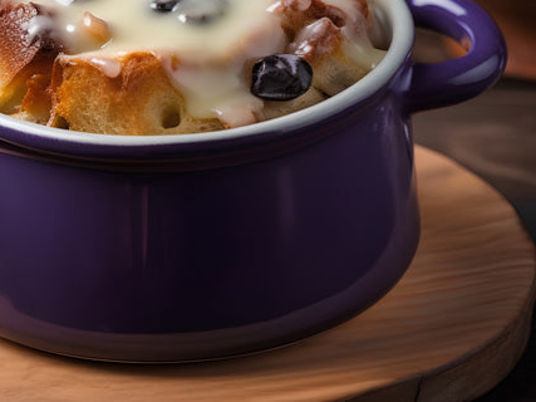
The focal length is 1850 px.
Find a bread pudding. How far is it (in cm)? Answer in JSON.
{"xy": [160, 30], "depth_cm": 41.2}
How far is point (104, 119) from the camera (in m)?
0.40
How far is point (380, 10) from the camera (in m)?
0.44
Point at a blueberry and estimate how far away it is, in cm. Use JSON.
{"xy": [280, 77], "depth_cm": 40.2}
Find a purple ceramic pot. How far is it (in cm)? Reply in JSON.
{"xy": [165, 195], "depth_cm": 39.1}
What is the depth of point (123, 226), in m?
0.39
